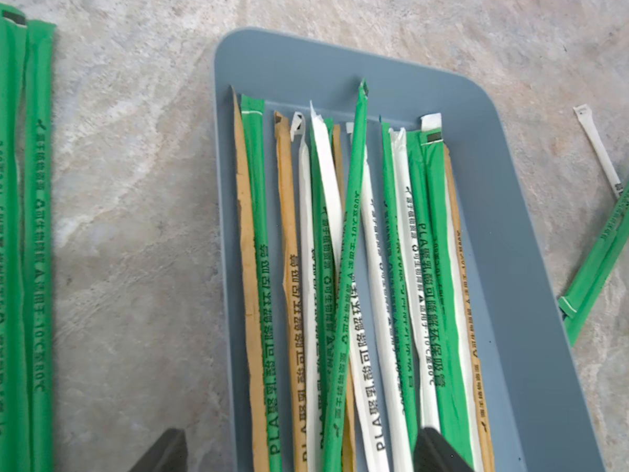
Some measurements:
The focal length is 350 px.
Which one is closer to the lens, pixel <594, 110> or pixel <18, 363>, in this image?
Pixel <18, 363> is closer to the camera.

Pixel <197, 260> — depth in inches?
The depth is 6.8 inches.

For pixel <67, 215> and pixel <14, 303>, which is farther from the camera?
It would be pixel <67, 215>.

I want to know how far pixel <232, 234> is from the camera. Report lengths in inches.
That's 7.1 inches.

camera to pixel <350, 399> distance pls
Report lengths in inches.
6.7 inches.

